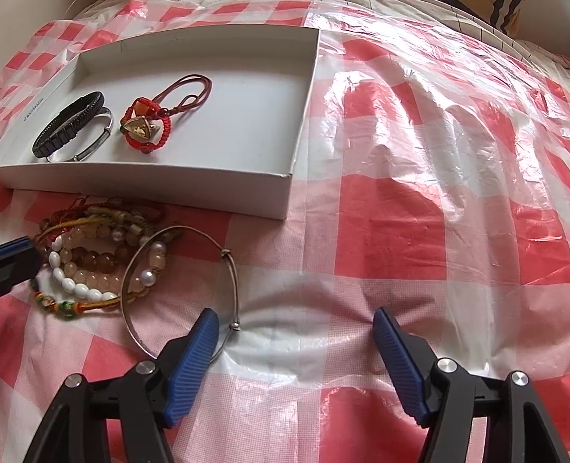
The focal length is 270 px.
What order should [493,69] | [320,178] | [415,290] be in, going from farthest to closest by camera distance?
[493,69] → [320,178] → [415,290]

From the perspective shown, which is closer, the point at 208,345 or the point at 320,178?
the point at 208,345

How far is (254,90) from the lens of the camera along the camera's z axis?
0.626ft

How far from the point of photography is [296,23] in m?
0.296

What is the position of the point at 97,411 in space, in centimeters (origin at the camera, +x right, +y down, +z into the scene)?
(-5.9, 5.4, 5.3)

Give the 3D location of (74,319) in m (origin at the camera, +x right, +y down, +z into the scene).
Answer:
(-0.111, 0.044, 0.103)

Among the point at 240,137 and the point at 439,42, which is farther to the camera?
the point at 439,42

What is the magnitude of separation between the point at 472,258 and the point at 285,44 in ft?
0.748

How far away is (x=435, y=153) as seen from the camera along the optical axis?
14.1 cm

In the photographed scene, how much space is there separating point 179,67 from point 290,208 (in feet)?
0.638

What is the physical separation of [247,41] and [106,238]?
20.8cm

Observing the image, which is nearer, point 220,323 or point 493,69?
point 220,323

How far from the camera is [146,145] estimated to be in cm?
15.6

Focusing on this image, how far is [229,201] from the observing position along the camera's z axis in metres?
0.130

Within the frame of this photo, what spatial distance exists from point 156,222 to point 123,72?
0.714 feet

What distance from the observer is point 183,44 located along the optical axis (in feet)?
0.687

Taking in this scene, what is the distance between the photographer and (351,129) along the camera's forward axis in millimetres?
162

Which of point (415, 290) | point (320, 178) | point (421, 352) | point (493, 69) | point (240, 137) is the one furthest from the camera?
point (493, 69)

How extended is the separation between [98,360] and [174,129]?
152 millimetres

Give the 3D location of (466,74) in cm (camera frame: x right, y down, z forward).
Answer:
(23.8, -21.6, 25.4)

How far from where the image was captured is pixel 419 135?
150 millimetres

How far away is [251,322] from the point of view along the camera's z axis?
0.115 m

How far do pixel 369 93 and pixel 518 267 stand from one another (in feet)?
0.527
